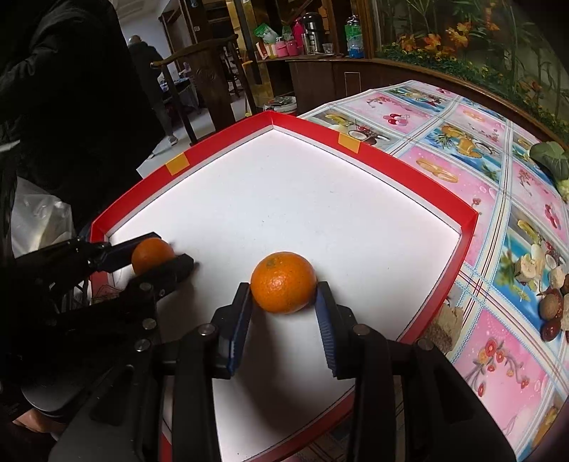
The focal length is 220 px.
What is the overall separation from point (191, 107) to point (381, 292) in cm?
419.1

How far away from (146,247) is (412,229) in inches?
7.60

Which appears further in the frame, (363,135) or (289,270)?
(363,135)

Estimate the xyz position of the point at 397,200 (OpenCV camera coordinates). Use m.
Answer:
(0.096, -0.028, 0.163)

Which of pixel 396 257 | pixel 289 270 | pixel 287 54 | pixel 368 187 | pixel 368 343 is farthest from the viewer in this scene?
pixel 287 54

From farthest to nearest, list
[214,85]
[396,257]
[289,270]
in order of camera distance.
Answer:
[214,85] > [396,257] > [289,270]

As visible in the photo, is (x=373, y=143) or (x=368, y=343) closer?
(x=368, y=343)

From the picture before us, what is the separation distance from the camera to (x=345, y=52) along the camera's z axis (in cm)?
99.1

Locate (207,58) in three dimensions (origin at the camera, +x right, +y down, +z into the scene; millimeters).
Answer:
(-360, -848, 756)

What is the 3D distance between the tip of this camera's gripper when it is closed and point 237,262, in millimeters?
41

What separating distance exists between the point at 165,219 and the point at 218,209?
58 millimetres

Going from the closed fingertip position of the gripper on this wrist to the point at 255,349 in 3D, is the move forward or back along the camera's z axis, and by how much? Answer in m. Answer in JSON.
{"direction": "back", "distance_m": 0.018}

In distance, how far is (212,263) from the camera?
0.151m

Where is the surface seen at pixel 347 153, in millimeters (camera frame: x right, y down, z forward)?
(63, -78, 195)

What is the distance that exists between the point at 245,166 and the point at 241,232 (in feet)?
0.283

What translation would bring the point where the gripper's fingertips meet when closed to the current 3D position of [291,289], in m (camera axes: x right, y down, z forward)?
(0.003, -0.011, -0.029)

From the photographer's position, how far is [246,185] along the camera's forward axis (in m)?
0.197

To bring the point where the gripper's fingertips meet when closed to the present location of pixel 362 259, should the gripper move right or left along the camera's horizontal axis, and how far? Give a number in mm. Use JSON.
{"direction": "right", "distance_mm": 52}

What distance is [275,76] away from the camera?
160.7 cm

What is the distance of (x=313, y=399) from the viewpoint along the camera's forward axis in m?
0.090

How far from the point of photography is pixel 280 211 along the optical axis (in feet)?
0.561

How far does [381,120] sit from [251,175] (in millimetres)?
215

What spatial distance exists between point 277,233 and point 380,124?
0.233 m

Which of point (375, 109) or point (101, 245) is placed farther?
point (375, 109)

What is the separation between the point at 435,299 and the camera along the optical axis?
9.6 cm

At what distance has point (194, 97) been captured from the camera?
9.630 ft

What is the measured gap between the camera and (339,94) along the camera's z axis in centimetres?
117.1
